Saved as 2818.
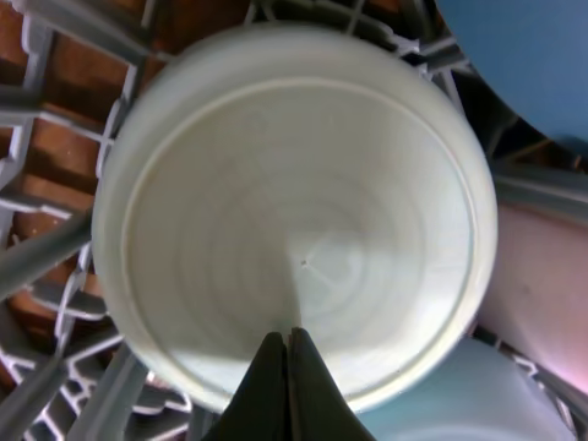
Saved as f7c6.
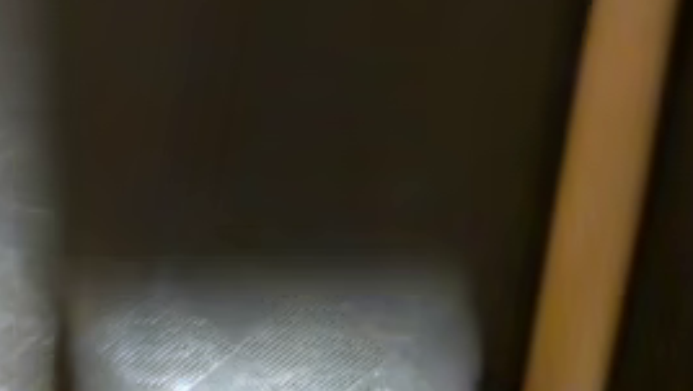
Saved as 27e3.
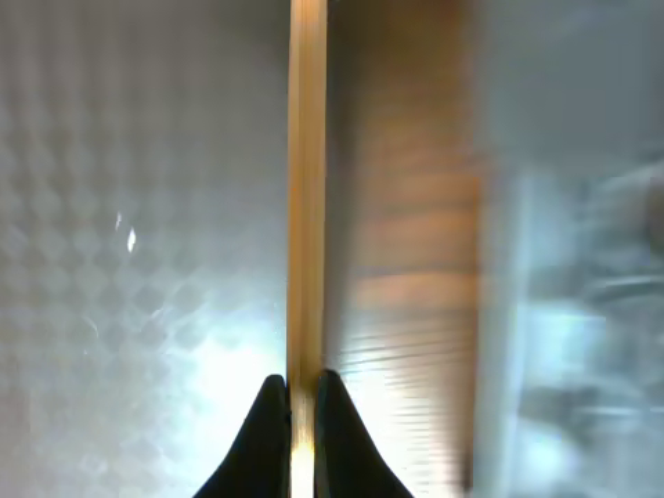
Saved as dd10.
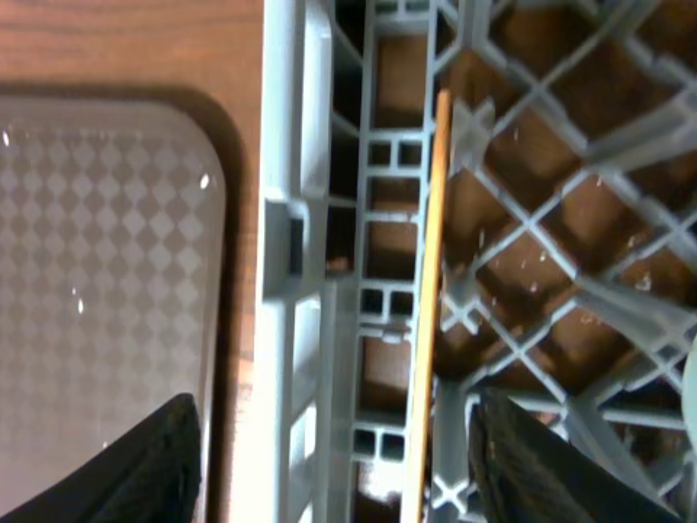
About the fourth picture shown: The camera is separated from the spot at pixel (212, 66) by twenty-four centimetres.
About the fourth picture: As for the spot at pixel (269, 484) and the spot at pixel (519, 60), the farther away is the spot at pixel (519, 60).
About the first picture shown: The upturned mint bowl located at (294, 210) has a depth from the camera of ten centimetres.
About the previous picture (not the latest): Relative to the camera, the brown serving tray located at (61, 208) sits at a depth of nineteen centimetres.
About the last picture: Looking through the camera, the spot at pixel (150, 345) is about twenty-six centimetres away.
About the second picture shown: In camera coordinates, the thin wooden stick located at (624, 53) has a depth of nine centimetres.
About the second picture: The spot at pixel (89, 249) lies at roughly nine centimetres from the camera.
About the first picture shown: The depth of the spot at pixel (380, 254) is eleven centimetres.
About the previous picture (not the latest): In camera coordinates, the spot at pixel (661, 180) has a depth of nineteen centimetres.
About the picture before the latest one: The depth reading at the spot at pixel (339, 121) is nineteen centimetres.
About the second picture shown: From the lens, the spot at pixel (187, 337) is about ten centimetres away.
